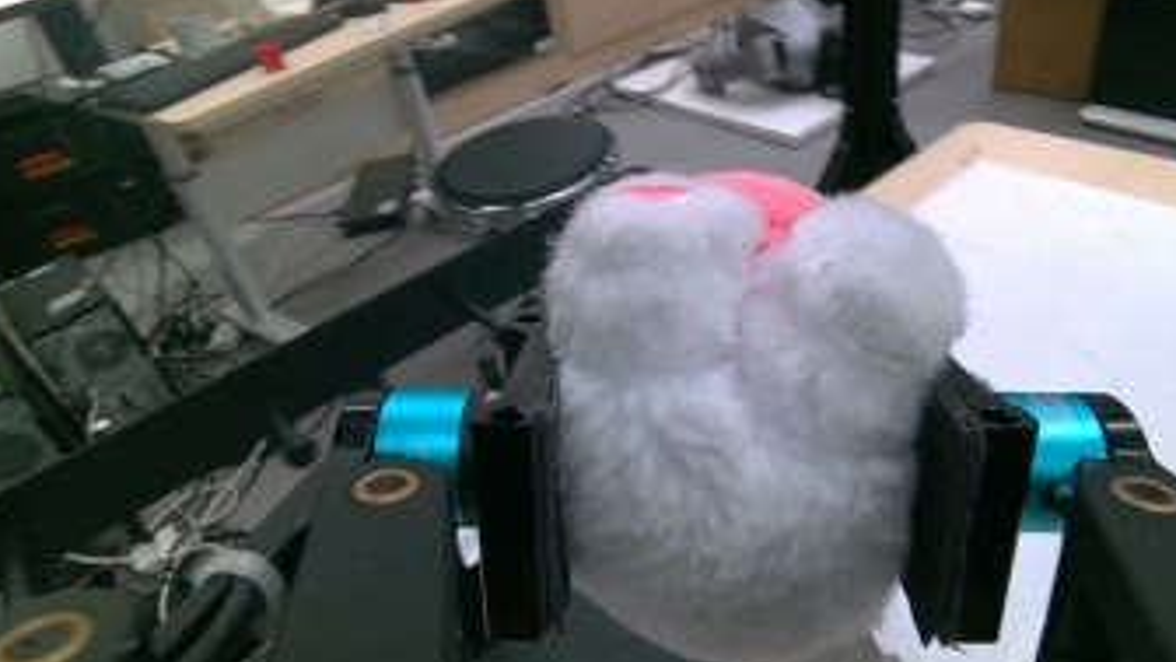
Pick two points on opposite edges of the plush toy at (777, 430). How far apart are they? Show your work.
Real span ~ 3.9 cm
Edge pixels: (562, 393), (910, 454)
Span in the image = sqrt((910 - 562)**2 + (454 - 393)**2) = 353 px
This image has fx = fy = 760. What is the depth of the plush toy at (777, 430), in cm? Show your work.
Depth = focal length * real span / span in the image = 760 * 3.9 / 353 = 8.4 cm
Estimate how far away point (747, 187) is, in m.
0.097
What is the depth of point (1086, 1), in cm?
196.3
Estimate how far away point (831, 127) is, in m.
2.220
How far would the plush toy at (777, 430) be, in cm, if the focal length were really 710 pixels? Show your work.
Depth = focal length * real span / span in the image = 710 * 3.9 / 353 = 7.8 cm
